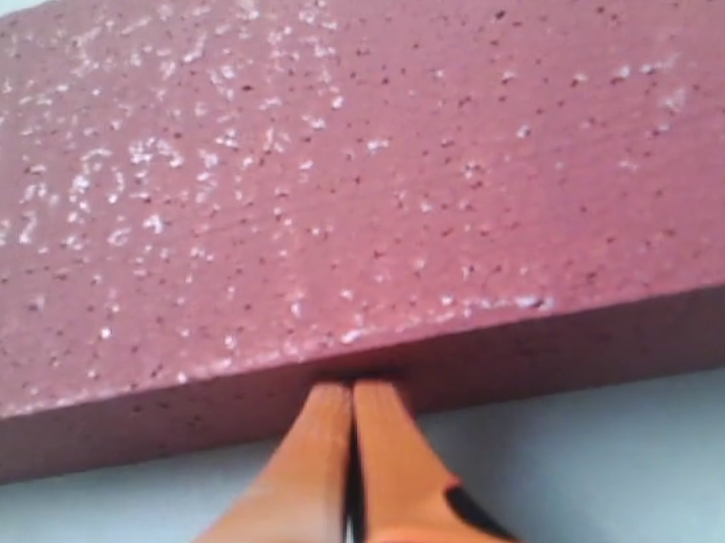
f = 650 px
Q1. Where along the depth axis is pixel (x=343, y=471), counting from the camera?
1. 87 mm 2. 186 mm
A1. 1. 87 mm

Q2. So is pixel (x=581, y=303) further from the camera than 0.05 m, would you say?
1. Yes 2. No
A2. 1. Yes

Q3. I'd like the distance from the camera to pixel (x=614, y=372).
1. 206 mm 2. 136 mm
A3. 2. 136 mm

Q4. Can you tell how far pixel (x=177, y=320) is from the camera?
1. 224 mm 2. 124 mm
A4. 2. 124 mm

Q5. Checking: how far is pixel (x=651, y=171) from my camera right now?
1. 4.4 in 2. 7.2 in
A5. 1. 4.4 in

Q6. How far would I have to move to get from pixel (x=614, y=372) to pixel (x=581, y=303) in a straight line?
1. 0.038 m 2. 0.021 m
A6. 1. 0.038 m

